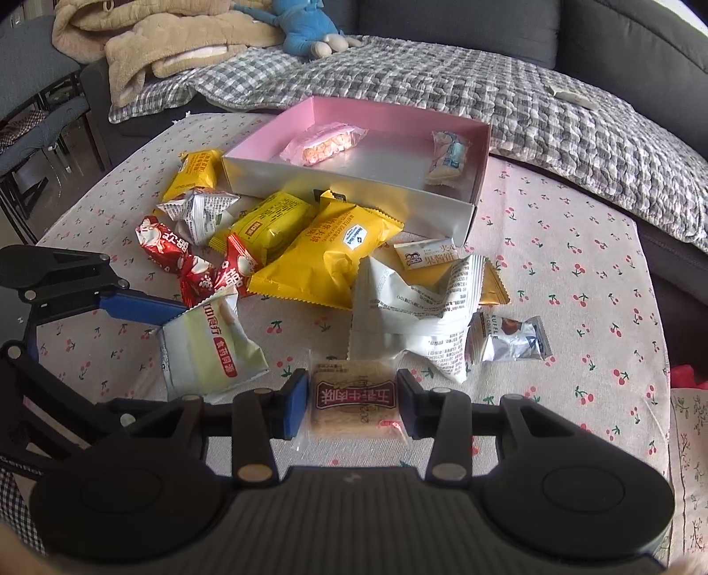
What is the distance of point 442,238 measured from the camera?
27.4 centimetres

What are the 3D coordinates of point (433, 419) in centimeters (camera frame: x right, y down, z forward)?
(2.5, 3.6, 9.5)

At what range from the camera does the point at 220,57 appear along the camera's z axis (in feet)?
1.988

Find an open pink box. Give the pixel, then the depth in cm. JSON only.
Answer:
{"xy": [354, 194], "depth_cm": 27.5}

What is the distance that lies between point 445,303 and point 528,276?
12.9 cm

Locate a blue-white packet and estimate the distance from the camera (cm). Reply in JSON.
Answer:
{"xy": [449, 156], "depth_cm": 31.5}

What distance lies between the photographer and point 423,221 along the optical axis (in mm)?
269

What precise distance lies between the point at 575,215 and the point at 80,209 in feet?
2.241

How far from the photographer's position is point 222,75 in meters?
0.513

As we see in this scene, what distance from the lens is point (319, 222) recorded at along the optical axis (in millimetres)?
240

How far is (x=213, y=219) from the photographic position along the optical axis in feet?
0.865

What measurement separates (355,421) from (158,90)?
2.873 feet

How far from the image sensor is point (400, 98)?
402 mm

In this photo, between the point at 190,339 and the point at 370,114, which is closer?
the point at 190,339

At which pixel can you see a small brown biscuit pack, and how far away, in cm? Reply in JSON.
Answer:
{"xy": [354, 398], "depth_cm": 13.0}

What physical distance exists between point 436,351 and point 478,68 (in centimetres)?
61.0

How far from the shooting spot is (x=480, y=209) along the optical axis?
1.008 feet

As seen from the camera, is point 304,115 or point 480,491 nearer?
point 480,491

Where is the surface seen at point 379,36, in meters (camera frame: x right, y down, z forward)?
(0.078, -0.743, 0.701)

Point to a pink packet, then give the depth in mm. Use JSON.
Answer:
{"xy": [323, 143], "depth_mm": 348}
